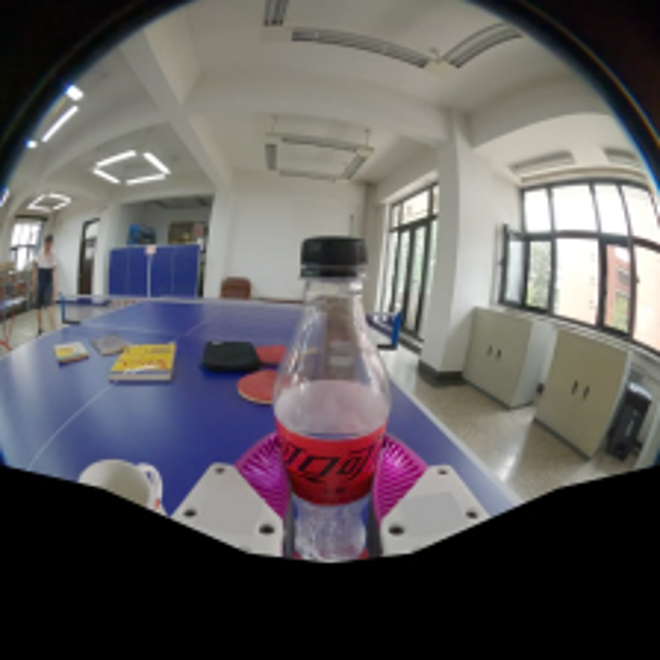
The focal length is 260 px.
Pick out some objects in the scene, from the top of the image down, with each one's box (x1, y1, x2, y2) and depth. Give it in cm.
- brown chair: [221, 277, 250, 301]; 554.0 cm
- gray cabinet: [463, 309, 554, 407]; 221.3 cm
- black case: [203, 342, 262, 371]; 71.6 cm
- yellow book: [109, 345, 177, 380]; 56.1 cm
- red table tennis paddle: [256, 345, 286, 365]; 80.4 cm
- red table tennis paddle: [239, 371, 277, 404]; 56.9 cm

